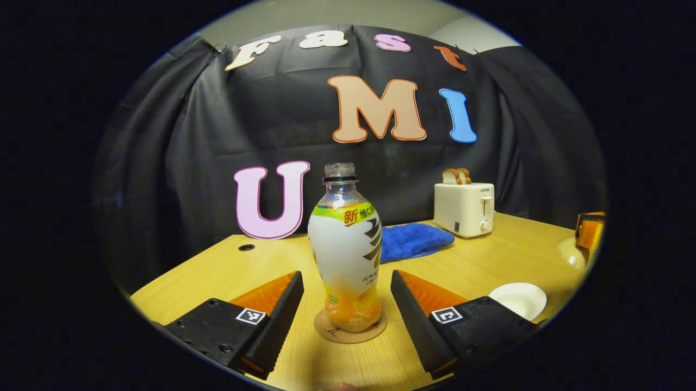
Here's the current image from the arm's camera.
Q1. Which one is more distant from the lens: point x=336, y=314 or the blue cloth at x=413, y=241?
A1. the blue cloth at x=413, y=241

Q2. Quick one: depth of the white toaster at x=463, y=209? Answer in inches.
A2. 15.2 in

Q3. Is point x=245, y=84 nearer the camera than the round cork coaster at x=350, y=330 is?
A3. no

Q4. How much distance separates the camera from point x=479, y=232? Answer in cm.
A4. 36.8 cm

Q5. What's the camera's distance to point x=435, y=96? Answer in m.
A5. 0.560 m

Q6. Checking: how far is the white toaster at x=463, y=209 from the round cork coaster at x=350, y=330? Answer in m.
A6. 0.415 m

